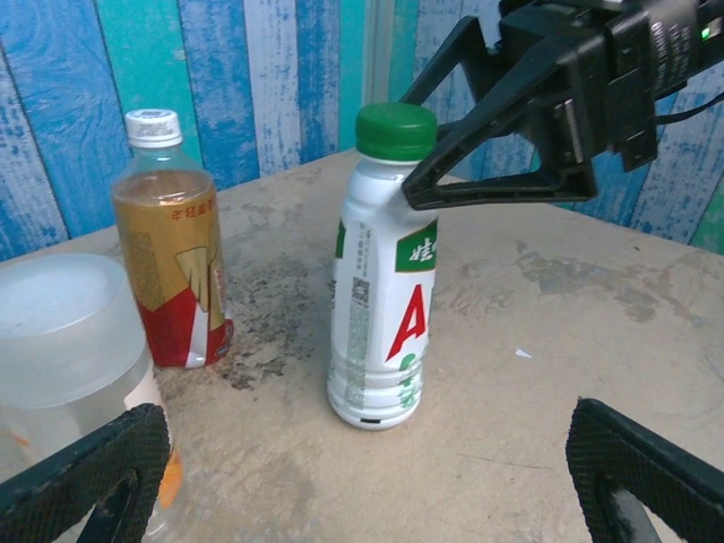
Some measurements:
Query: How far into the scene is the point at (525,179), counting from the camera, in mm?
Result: Depth: 192 mm.
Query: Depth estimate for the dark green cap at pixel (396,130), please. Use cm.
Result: 20.2 cm.
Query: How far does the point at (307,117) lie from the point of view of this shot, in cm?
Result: About 74.1 cm.
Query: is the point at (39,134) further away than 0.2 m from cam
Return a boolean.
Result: true
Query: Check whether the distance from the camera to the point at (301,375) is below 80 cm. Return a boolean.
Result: true
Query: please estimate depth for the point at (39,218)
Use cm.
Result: Roughly 48.3 cm.
